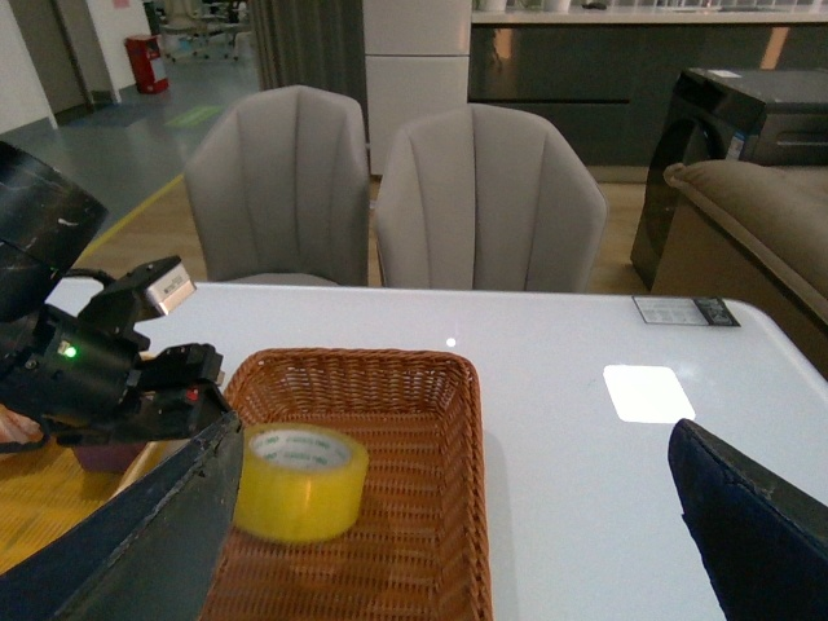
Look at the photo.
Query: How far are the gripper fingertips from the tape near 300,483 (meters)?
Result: 0.266
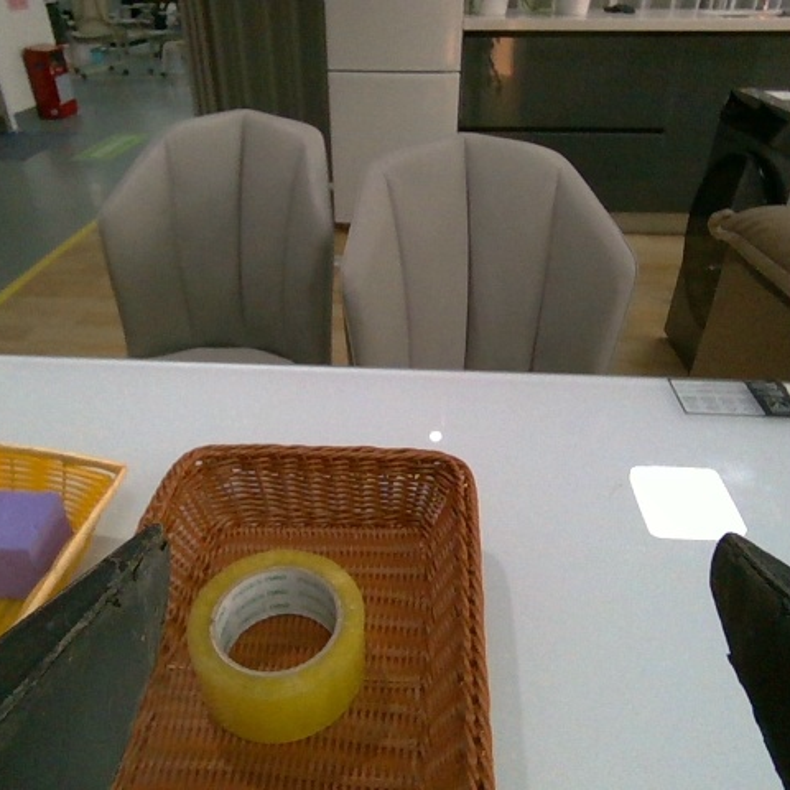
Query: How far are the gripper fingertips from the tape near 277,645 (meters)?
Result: 0.403
